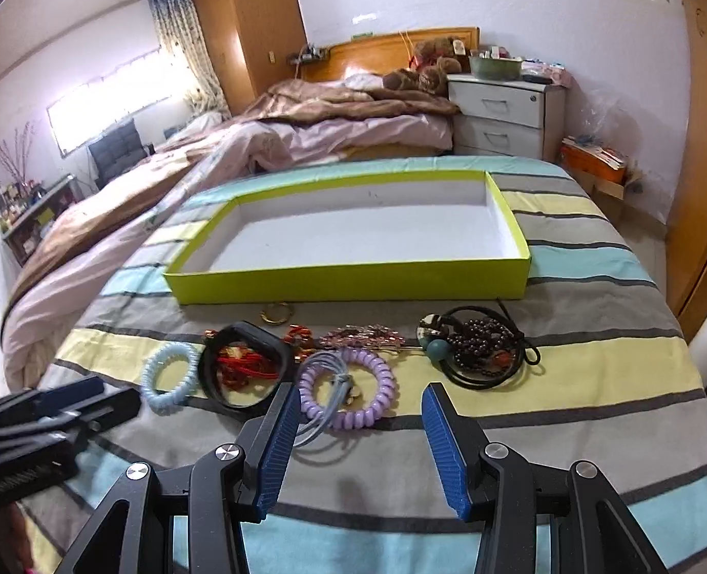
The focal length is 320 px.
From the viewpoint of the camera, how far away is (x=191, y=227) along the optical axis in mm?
387

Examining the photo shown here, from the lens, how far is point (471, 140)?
1.12 m

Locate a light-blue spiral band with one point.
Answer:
[169,374]

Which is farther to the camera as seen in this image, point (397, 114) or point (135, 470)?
point (397, 114)

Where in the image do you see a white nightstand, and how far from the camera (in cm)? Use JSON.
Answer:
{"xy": [505, 112], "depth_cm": 93.4}

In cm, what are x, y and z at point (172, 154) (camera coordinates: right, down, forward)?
(-96.4, -72.6, 138.3)

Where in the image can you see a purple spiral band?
(349, 386)

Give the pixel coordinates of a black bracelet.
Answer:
(244, 374)

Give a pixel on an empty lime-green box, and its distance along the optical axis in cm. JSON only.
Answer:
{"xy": [351, 281], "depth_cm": 20.3}

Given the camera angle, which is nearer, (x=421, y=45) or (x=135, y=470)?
(x=135, y=470)

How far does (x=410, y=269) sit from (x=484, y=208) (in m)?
0.15

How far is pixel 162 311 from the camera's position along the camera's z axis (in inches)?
9.84

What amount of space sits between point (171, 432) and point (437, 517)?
15.9 centimetres

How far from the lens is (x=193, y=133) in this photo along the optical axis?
2.13 meters

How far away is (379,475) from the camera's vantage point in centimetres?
12.5

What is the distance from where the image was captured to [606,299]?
17.1 cm

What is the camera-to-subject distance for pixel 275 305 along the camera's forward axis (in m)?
0.23

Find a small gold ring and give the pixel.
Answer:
(275, 313)

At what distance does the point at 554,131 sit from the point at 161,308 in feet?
4.50

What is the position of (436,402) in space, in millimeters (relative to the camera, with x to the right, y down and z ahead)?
(29, 40, 101)

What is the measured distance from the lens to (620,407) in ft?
0.38
